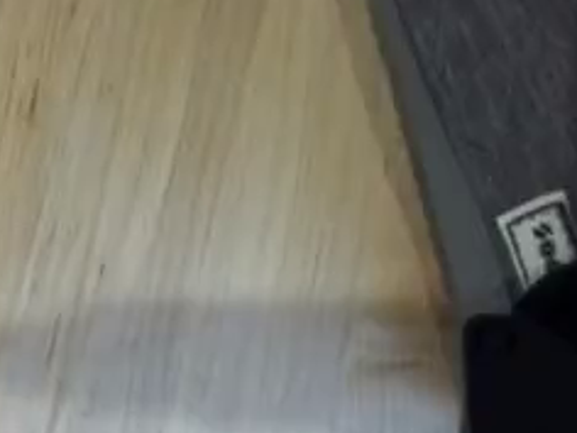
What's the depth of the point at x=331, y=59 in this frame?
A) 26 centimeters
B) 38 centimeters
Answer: A
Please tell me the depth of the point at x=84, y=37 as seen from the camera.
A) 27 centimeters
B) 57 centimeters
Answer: A
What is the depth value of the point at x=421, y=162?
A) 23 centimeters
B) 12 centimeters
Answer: A
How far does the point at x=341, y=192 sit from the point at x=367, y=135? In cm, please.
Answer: 2 centimeters.
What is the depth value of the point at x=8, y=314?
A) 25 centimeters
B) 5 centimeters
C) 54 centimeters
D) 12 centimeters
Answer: A
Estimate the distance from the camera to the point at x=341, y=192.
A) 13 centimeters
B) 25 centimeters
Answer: B
